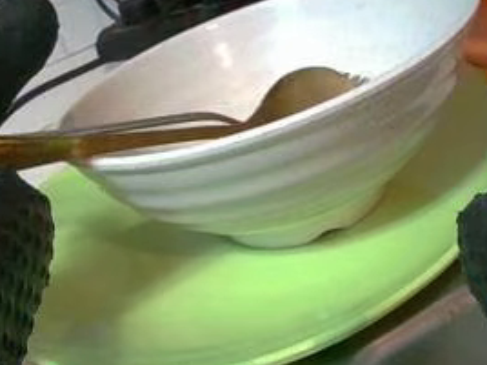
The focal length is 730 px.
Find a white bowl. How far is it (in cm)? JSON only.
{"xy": [298, 177], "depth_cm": 21.2}
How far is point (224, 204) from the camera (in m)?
0.222
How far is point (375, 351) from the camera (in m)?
0.205
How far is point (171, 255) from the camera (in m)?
0.280
